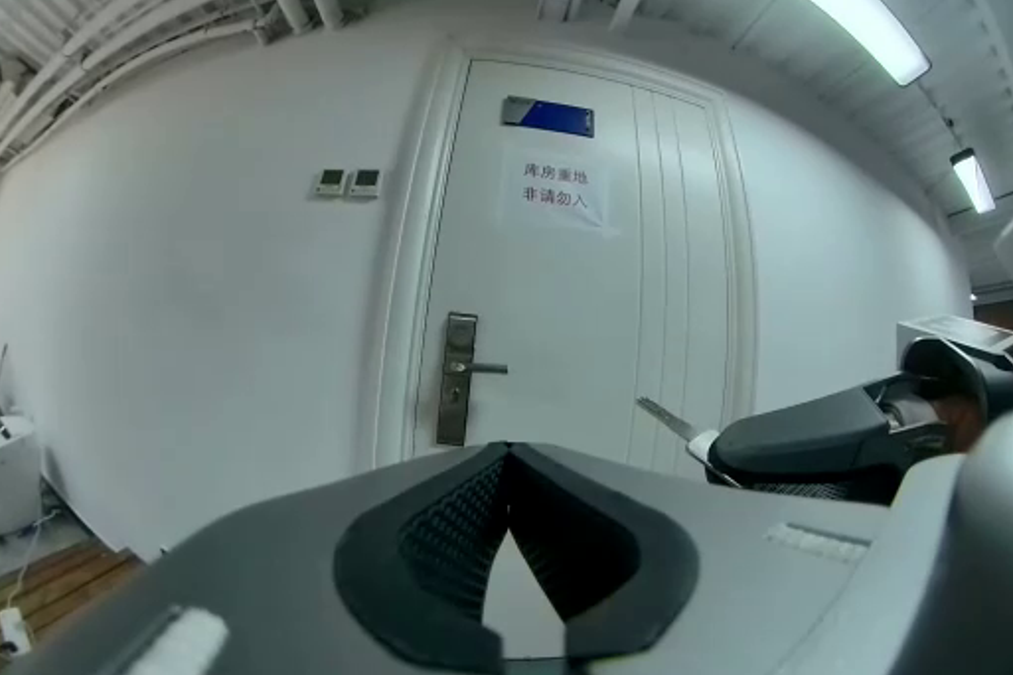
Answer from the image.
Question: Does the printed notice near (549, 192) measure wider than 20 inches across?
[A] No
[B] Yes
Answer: [A] No

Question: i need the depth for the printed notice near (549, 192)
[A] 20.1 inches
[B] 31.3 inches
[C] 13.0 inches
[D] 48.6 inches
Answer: [B] 31.3 inches

